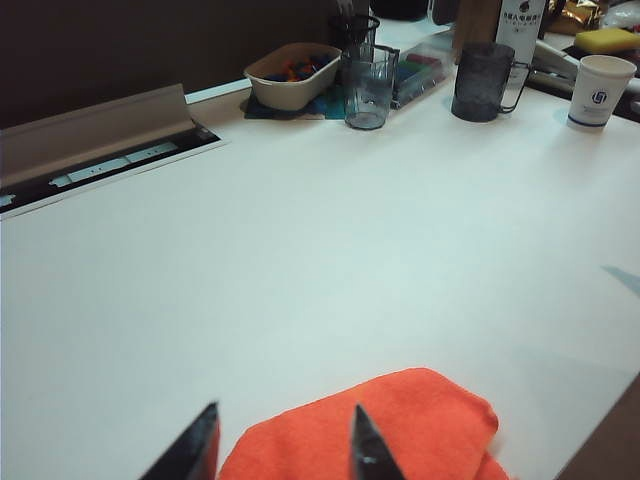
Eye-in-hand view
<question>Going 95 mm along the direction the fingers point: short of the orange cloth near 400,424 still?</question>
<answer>Yes.</answer>
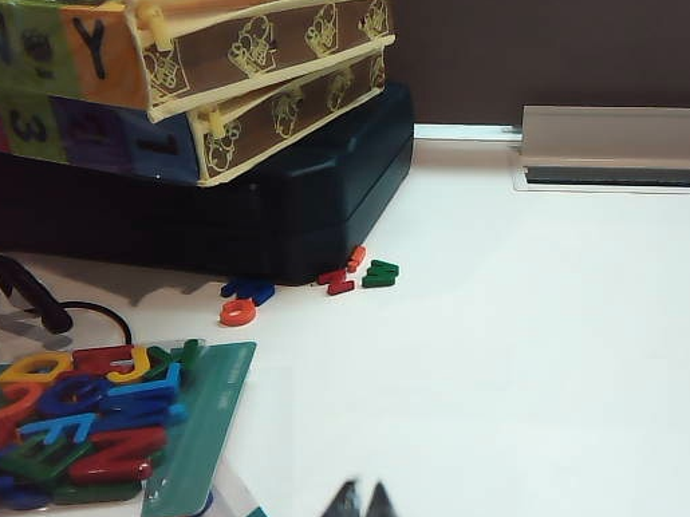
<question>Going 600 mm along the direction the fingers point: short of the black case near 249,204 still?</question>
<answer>No.</answer>
